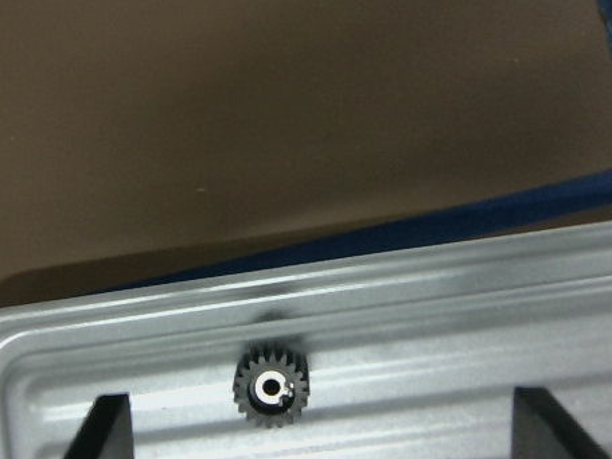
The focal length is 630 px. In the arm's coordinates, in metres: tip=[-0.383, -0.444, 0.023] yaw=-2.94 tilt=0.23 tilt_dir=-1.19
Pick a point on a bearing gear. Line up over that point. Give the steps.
Bearing gear: pixel (271, 382)
Spot straight below the gripper: (316, 385)
Offset right in the image ≈ -0.013 m
Offset up in the image ≈ 0.002 m
Image right, in the arm's axes = (cos(yaw), sin(yaw)) = (cos(-2.94), sin(-2.94)) = (-0.980, -0.200)
Image up, in the arm's axes = (-sin(yaw), cos(yaw)) = (0.200, -0.980)
Move = offset right * image right + offset up * image up = -0.013 * (-0.980, -0.200) + 0.002 * (0.200, -0.980) = (0.013, 0.001) m
New position = tip + move = (-0.383, -0.444) + (0.013, 0.001) = (-0.370, -0.443) m
Distance to move = sqrt(0.013^2 + 0.001^2) = 0.013 m
Lined up before the move (within 0.02 m)? 0.013 < 0.02, so yes
